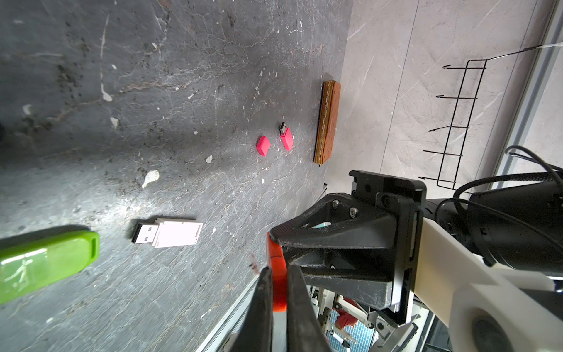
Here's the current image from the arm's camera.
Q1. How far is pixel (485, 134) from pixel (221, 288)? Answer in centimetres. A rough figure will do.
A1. I'd say 77 centimetres.

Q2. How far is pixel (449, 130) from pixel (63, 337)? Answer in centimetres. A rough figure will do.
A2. I'd say 82 centimetres.

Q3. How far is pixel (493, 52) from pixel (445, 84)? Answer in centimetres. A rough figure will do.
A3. I'd say 12 centimetres.

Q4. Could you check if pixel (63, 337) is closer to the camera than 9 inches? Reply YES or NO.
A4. YES

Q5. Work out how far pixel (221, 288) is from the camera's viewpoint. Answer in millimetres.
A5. Approximately 236 millimetres.

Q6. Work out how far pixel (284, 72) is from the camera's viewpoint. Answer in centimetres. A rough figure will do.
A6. Its depth is about 28 centimetres.

